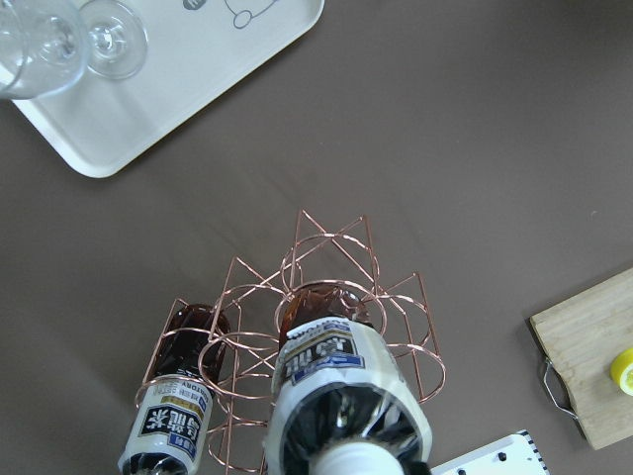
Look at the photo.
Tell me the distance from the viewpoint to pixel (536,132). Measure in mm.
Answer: 470 millimeters
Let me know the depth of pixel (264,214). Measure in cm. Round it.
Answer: 50 centimeters
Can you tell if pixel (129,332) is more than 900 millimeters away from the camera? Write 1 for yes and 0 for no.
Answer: 0
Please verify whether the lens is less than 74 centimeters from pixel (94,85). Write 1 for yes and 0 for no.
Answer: 1
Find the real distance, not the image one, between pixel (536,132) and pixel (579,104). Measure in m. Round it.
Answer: 0.05 meters
